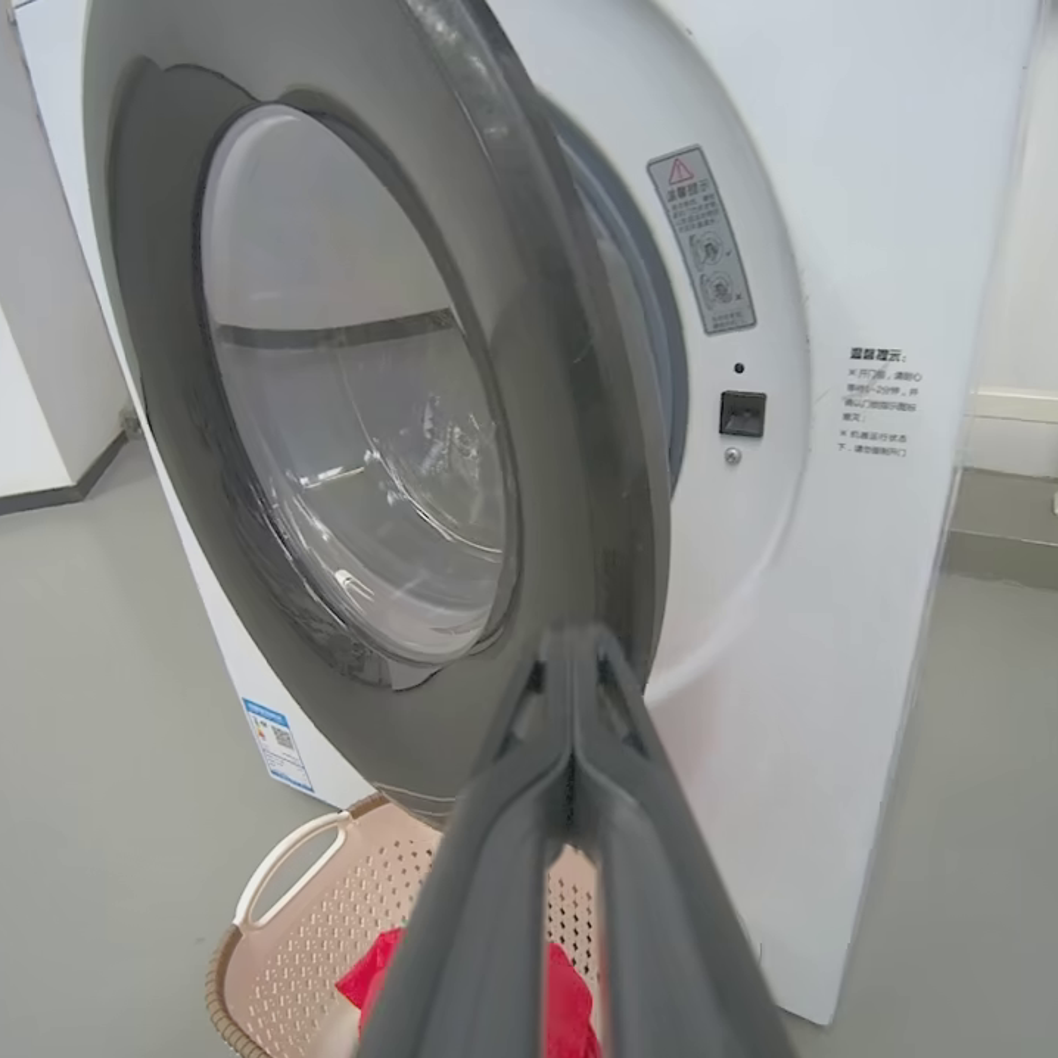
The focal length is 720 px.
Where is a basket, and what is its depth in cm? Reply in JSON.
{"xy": [285, 1018], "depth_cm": 52.9}
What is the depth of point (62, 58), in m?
0.457
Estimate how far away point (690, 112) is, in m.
0.312
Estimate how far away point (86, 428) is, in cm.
178.6
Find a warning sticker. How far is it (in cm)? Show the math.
Pixel: (677, 171)
Edge pixels: (673, 154), (736, 328)
Span in pixels = √((736 − 673)² + (328 − 154)²) = 185 px
Real span ≈ 8.2 cm
Distance from the camera = focal length × real span ÷ span in pixels = 720 × 8.2 ÷ 185 = 31.9 cm
